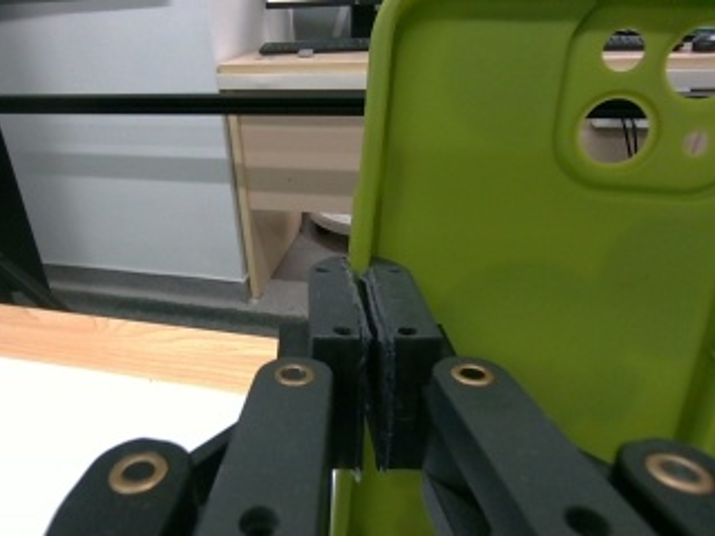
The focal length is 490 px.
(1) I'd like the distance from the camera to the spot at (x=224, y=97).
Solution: The depth is 98.0 cm.
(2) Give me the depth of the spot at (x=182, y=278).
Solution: 160.0 cm.
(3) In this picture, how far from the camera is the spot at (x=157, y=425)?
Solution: 33.1 cm or so.
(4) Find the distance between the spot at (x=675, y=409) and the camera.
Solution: It's 13.6 cm away.
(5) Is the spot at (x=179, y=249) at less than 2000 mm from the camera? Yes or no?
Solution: yes
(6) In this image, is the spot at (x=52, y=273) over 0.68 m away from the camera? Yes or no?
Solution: yes
